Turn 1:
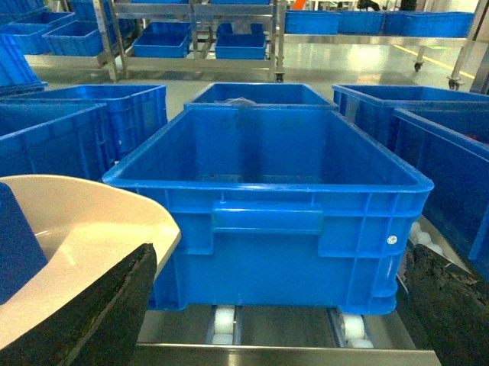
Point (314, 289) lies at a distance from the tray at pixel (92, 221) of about 24.1 centimeters.
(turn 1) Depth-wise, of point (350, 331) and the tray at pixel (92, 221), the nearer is the tray at pixel (92, 221).
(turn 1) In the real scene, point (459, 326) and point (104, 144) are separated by 74.2 centimeters, point to point.
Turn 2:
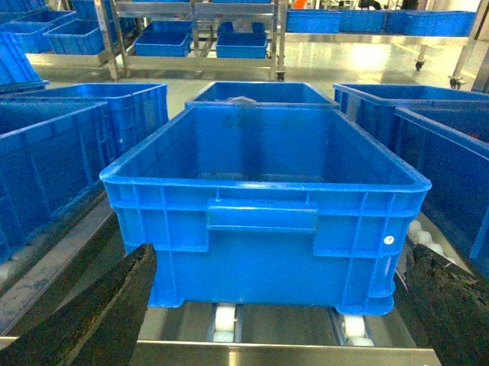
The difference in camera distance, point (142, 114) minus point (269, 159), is 16.1 centimeters.
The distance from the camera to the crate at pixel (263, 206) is 27.8 centimeters.
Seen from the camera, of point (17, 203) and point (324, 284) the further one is point (17, 203).
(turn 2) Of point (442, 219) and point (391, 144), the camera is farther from point (391, 144).
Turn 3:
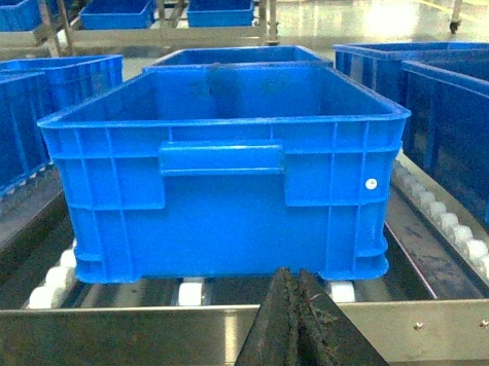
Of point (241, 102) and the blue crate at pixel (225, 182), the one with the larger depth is point (241, 102).
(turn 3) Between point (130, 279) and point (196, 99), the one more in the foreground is point (130, 279).
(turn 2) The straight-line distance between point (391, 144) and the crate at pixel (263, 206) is 52.9 centimeters.
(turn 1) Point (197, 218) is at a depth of 29.9 centimeters.
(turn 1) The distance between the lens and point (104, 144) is 69.4 centimeters.
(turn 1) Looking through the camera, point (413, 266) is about 9.5 centimeters away.
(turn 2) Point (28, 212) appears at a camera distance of 47.1 centimeters.
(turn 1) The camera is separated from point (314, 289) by 34.0 centimeters.
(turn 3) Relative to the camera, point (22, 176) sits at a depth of 67.7 centimeters.
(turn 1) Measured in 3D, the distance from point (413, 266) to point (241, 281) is 26.3 centimeters.
